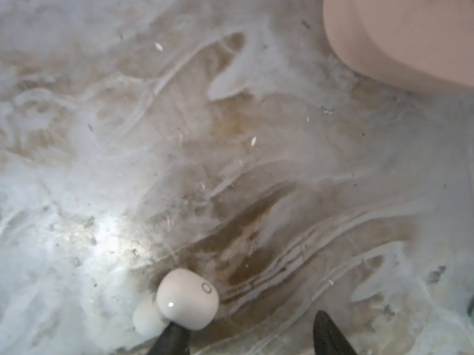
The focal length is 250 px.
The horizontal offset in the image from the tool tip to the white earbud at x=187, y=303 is 0.8 inches to the left.
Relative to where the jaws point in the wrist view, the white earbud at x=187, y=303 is 0.6 inches up.
